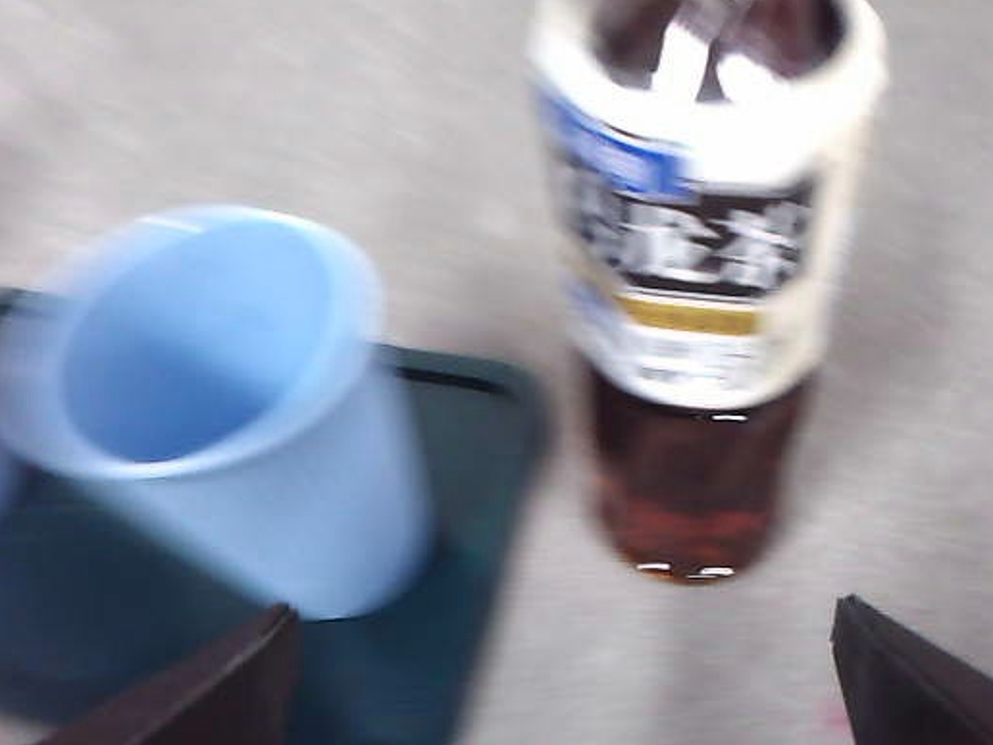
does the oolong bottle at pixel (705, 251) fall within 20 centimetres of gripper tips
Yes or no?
Yes.

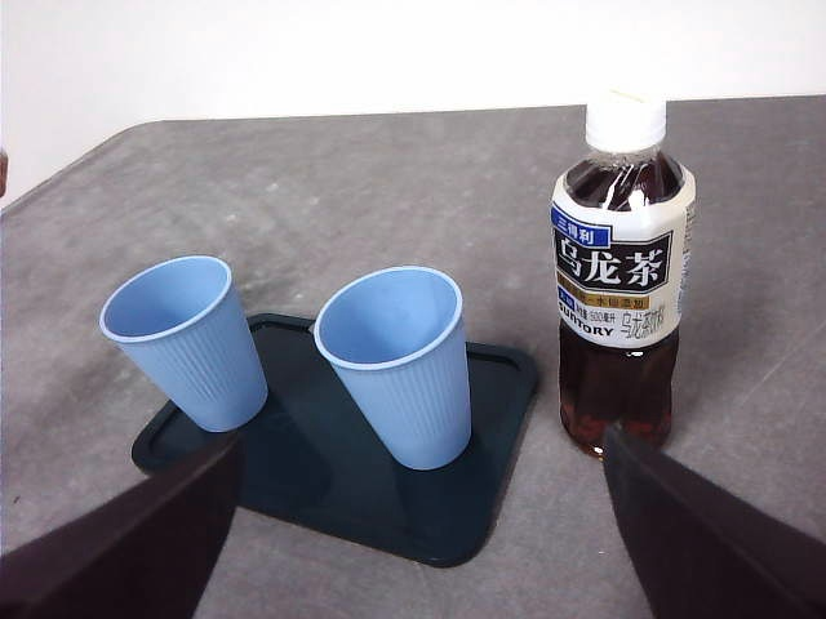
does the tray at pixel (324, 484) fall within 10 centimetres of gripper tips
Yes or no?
No.

